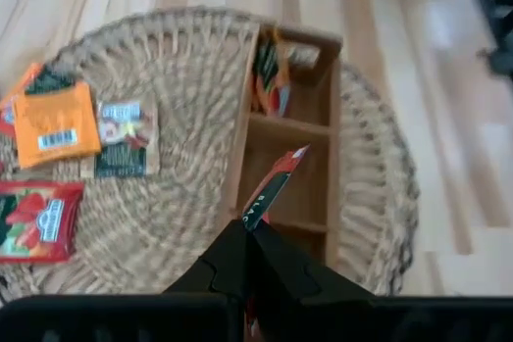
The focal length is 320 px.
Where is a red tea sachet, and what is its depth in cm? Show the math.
Location: (25, 216)
Opposite edges: (22, 181), (22, 262)
Size in the image = 262 - 181 = 81 px
Real size ≈ 6.5 cm
Distance from the camera = focal length × real size / size in the image = 320 × 6.5 / 81 = 25.7 cm
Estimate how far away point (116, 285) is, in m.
0.234
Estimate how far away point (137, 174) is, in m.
0.268
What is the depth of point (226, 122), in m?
0.296
